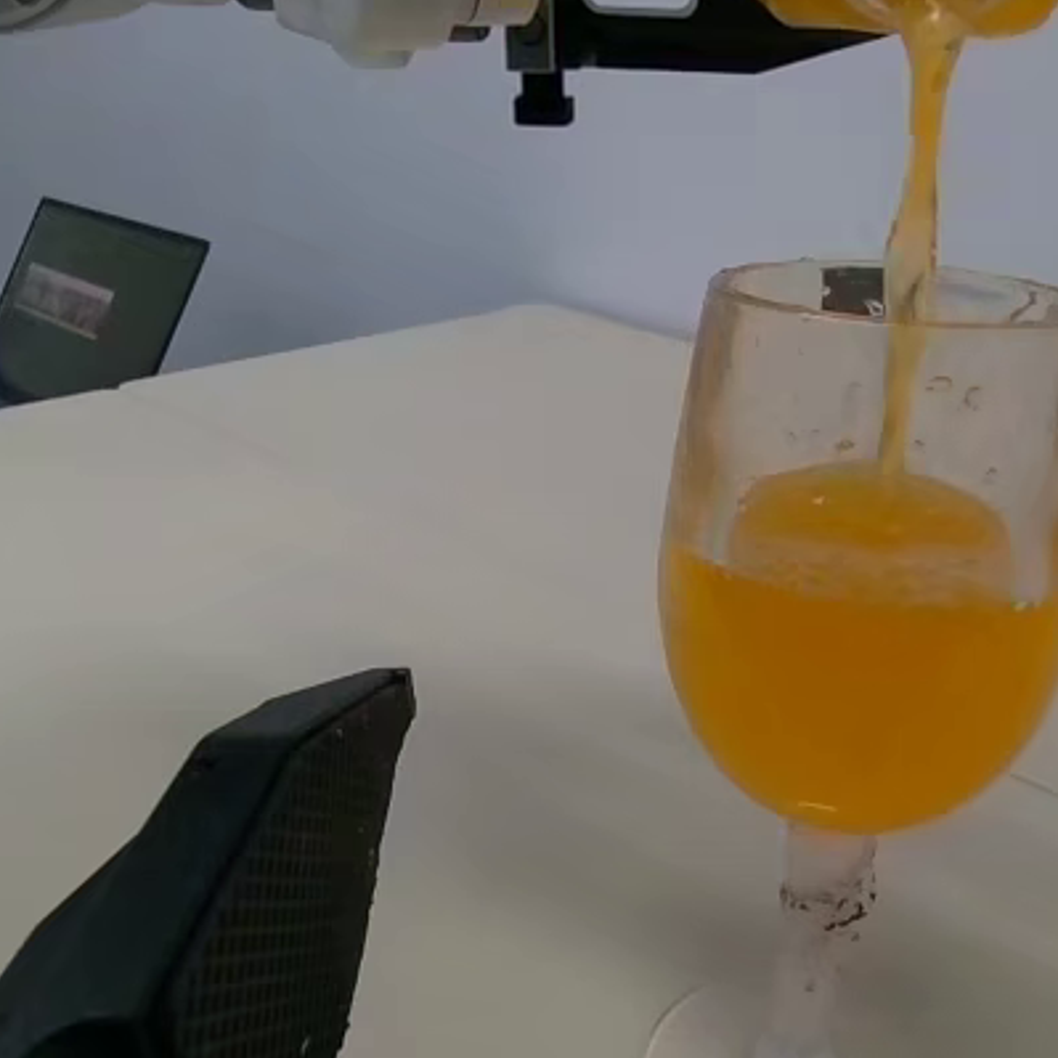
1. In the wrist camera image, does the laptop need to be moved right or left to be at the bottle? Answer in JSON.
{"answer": "right"}
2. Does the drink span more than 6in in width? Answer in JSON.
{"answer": false}
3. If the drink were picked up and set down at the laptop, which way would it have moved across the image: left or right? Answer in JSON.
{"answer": "left"}
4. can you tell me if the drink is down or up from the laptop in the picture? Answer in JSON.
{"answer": "down"}
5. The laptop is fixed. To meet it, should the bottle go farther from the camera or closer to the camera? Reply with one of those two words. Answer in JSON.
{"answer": "farther"}
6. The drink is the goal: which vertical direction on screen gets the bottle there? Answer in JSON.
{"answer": "down"}
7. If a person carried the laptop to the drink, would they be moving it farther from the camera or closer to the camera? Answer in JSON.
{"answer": "closer"}
